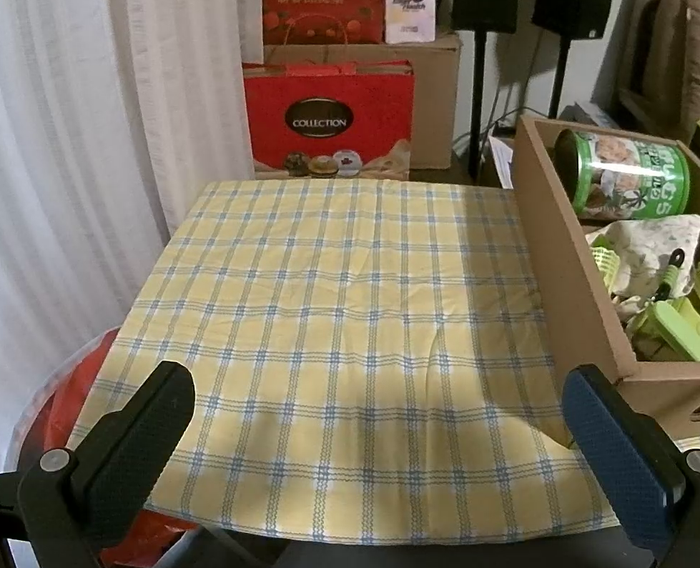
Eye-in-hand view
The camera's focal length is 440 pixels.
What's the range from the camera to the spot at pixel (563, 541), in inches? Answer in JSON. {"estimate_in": 8.5}
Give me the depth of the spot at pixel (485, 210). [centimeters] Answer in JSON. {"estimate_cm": 46.9}
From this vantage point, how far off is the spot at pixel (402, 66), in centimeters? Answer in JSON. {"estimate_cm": 68.2}
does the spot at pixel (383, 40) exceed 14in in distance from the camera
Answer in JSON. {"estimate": true}
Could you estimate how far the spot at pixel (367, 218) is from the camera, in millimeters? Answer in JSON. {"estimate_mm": 461}
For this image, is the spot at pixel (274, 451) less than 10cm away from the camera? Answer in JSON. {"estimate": false}
